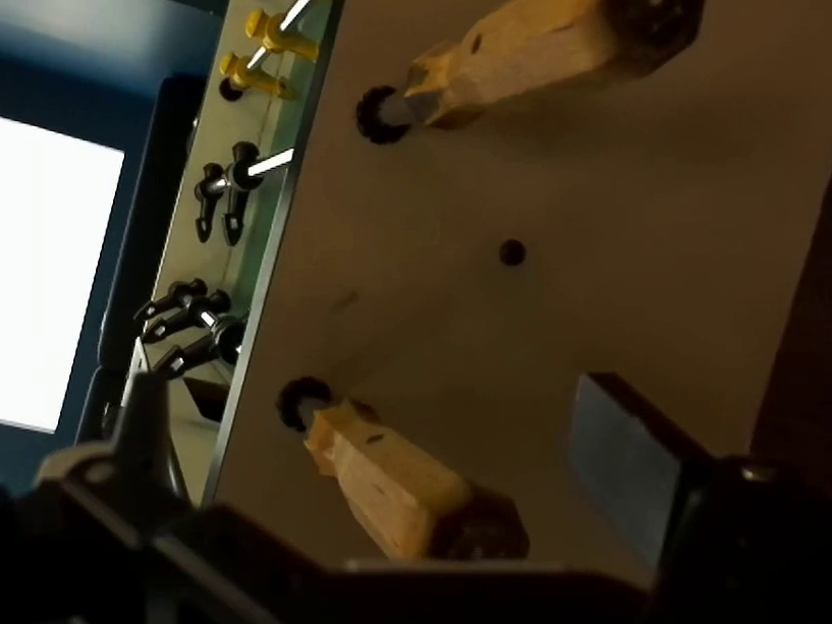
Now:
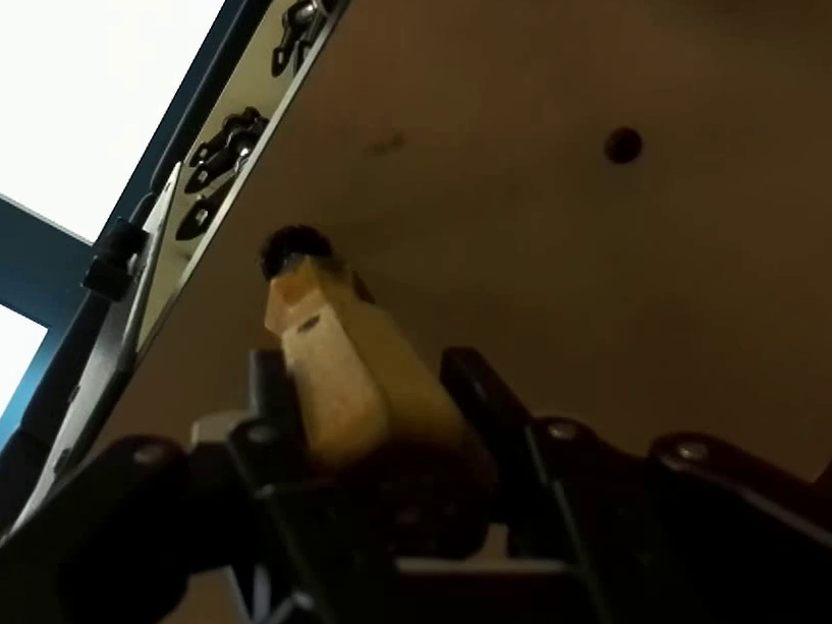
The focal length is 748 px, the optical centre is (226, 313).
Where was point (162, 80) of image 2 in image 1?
[80, 260]
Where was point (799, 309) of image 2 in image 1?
[681, 329]
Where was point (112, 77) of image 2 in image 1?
[32, 270]
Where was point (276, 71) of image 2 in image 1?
[203, 237]
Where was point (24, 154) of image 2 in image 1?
out of view
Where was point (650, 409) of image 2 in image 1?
hidden
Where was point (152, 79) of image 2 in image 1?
[70, 261]
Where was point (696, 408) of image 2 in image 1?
hidden
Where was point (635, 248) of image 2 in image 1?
[549, 321]
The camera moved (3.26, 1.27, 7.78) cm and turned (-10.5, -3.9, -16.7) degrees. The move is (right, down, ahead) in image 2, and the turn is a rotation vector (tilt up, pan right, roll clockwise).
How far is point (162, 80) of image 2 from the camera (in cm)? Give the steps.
Match in image 1: (80, 260)
Lens distortion: small
Without the rotation = (80, 260) rotated by (10.5, 3.9, 16.7) degrees = (170, 88)
Parallax in x = 170 - 162 = 8 px, too small to triangulate
Depth by eye ≈ 367.9 cm
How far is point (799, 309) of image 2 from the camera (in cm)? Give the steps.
Match in image 1: (681, 329)
Lens distortion: small
Without the rotation = (681, 329) rotated by (10.5, 3.9, 16.7) degrees = (746, 335)
Parallax in x = 746 - 799 = -53 px
Pixels from centre = 746 - 226 = 520 px
Depth = (focal length * move right - pixels from centre * move ahead) / parallax = (748 * 3.26 - 520 * 7.78) / (-53) = (2438.48 - 4045.6) / (-53) = -1607.12 / (-53) = 30.3 cm
